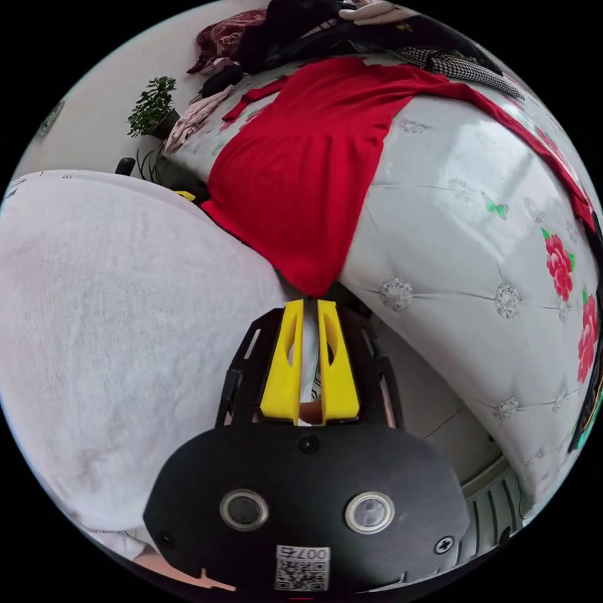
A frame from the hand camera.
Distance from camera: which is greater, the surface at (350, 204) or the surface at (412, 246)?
Looks like the surface at (350, 204).
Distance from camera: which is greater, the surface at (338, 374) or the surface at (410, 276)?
Looks like the surface at (410, 276).
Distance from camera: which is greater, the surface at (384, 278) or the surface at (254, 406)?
Looks like the surface at (384, 278).
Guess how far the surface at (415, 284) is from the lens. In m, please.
The camera is 0.135 m from the surface at (415, 284).
